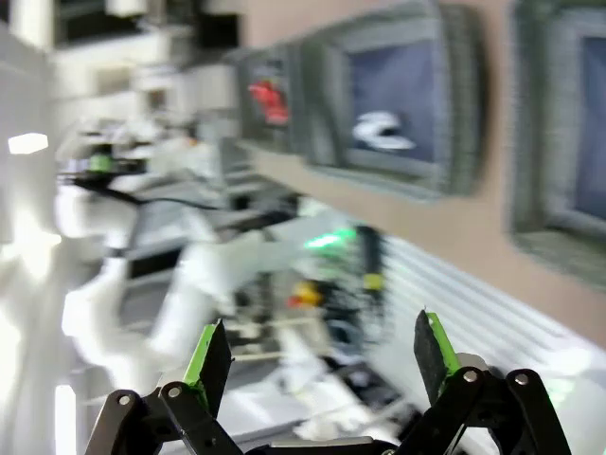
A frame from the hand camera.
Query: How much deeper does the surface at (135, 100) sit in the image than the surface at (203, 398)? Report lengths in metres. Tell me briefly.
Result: Depth difference is 4.836 m.
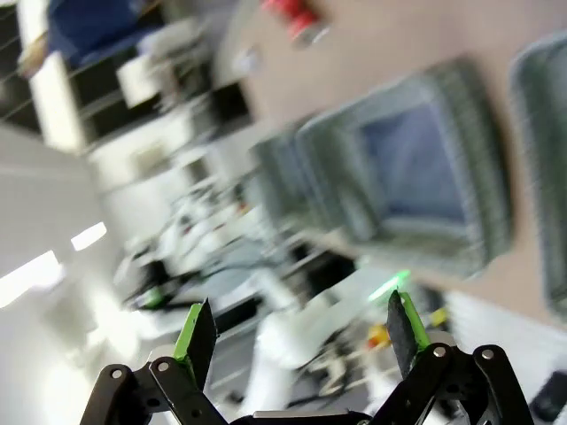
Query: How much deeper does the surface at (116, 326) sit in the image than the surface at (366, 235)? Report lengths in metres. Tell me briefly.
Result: Depth difference is 2.838 m.
